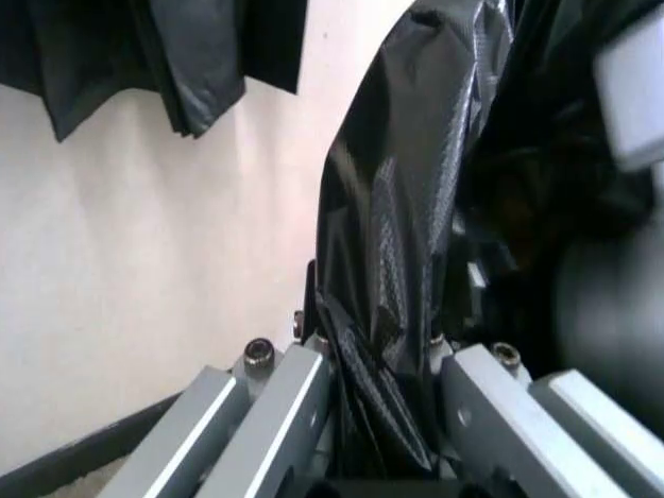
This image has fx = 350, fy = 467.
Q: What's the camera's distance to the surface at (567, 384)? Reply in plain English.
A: The surface at (567, 384) has a depth from the camera of 7.4 centimeters.
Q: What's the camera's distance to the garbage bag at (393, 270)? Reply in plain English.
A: The garbage bag at (393, 270) has a depth from the camera of 8.5 centimeters.
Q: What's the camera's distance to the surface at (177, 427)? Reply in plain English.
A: The surface at (177, 427) has a depth from the camera of 7.0 centimeters.
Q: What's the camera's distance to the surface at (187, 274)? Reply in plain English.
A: The surface at (187, 274) has a depth from the camera of 44.3 centimeters.
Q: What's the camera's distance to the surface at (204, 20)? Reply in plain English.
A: The surface at (204, 20) has a depth from the camera of 28.9 centimeters.
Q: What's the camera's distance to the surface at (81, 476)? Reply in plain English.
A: The surface at (81, 476) has a depth from the camera of 45.7 centimeters.
